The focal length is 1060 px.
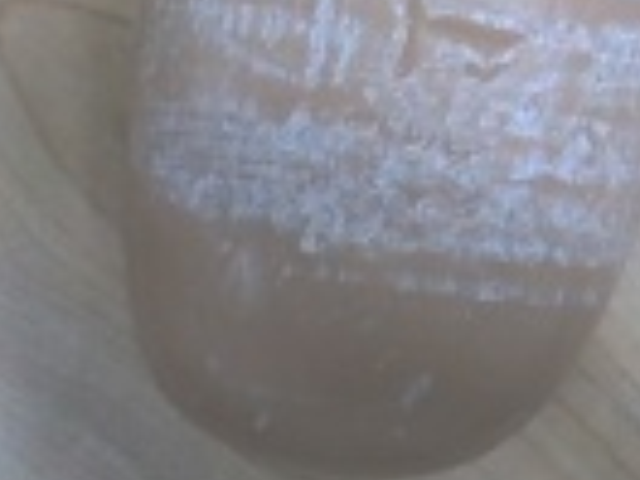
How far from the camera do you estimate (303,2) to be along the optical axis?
4.15 inches

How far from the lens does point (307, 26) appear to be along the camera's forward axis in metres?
0.11

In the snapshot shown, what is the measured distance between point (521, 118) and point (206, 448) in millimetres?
64

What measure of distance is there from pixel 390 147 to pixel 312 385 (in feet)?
0.09

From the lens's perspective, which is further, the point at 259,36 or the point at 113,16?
the point at 113,16

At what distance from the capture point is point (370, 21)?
10.6cm

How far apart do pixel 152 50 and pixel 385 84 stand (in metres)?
0.02

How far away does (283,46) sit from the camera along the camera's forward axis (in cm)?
10.6

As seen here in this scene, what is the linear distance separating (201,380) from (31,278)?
0.03 m

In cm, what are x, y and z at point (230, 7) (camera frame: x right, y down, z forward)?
(-0.9, -2.3, 10.7)

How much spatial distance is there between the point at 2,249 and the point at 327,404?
0.05 meters

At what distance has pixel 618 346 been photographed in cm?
14.4

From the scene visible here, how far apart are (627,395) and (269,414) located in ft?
0.18

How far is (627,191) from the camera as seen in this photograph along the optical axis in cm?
11.5

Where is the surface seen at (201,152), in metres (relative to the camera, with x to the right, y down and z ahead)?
(-0.013, -0.009, 0.110)

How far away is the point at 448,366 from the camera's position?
115 millimetres

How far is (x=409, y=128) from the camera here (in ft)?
0.35

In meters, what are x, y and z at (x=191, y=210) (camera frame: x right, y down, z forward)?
(-0.014, -0.003, 0.112)

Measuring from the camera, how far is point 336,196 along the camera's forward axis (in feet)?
0.36
